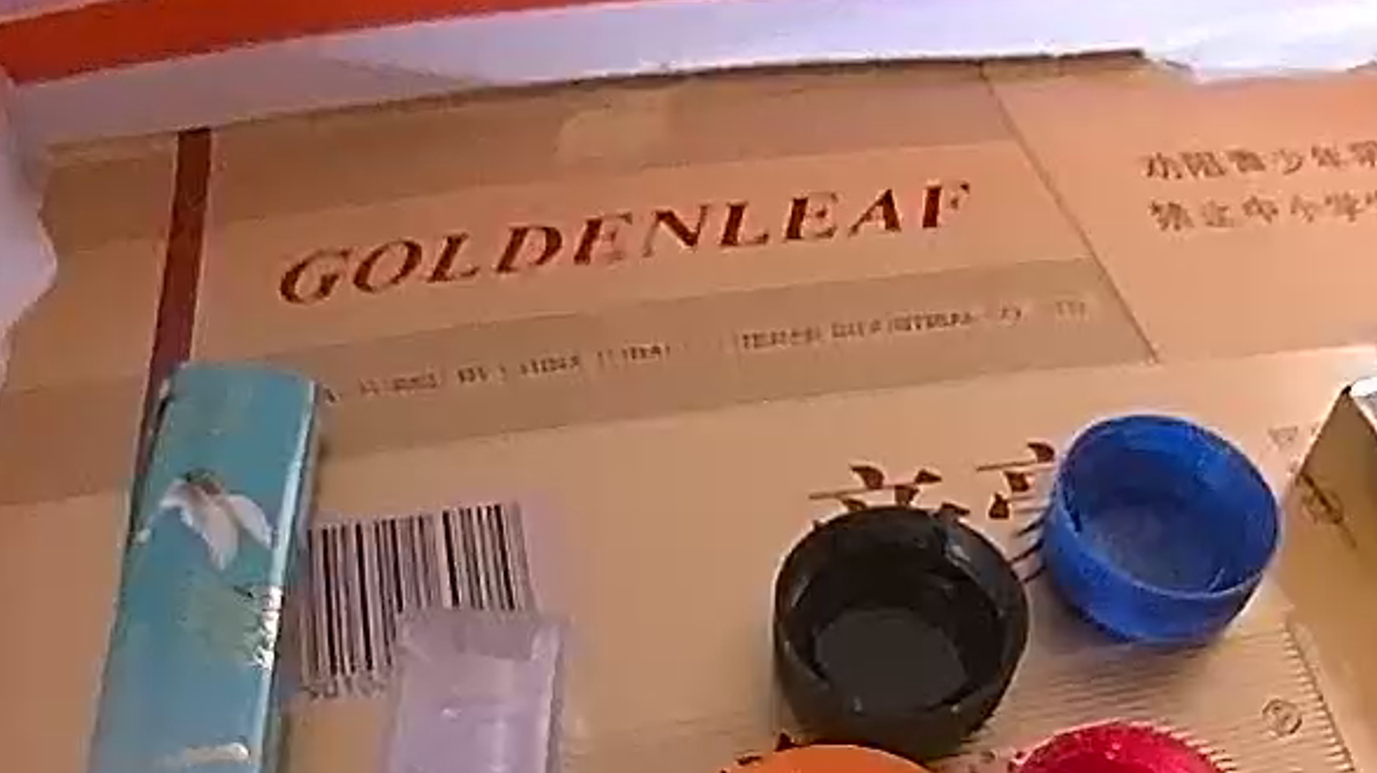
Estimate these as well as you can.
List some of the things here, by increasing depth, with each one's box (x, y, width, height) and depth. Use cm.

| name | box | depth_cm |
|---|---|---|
| black bottle cap | [773, 506, 255, 255] | 17.9 |
| blue bottle cap | [1042, 415, 239, 232] | 19.4 |

